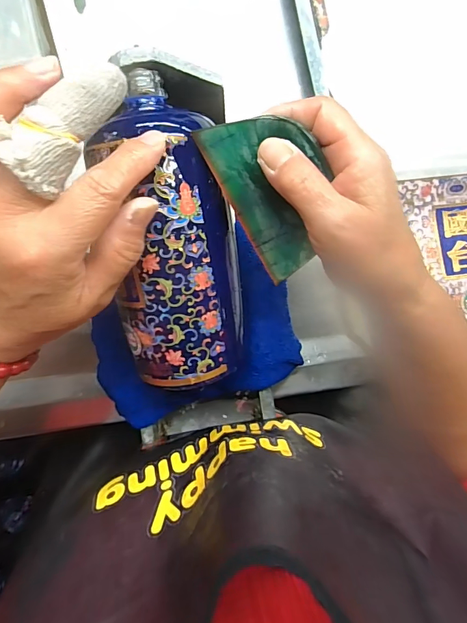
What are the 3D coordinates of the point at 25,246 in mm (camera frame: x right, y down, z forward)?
(-86, -30, 169)

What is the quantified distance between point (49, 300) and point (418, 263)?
186 millimetres

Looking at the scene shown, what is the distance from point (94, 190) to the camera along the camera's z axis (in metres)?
0.174

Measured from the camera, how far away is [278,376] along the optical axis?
31.6 cm

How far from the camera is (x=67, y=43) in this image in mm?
289

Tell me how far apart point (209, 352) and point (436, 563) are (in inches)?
5.95

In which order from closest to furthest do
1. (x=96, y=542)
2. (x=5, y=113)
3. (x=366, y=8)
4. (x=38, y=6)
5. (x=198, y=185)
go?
(x=5, y=113) < (x=198, y=185) < (x=96, y=542) < (x=38, y=6) < (x=366, y=8)

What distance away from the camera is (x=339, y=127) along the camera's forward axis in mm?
190

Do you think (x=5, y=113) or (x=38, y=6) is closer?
(x=5, y=113)

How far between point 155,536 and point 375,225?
19.8cm

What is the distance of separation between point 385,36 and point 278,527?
0.390 m

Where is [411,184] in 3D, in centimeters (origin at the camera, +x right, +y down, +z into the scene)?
(15.6, -11.4, 32.9)

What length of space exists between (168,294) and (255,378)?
110 millimetres

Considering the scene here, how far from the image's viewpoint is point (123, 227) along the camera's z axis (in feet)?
0.626

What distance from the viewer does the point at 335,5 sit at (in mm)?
321

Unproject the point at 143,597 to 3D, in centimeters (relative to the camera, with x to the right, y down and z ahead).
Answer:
(-4.0, 12.5, 21.1)

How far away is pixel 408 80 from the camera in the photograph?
329 millimetres

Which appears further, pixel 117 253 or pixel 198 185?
pixel 198 185

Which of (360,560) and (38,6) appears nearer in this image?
(360,560)

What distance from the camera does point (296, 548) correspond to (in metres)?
0.169

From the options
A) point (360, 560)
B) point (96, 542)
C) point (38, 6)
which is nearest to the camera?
point (360, 560)

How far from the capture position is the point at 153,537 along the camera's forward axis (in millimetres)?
239

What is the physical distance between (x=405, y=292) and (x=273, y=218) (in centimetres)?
8.2
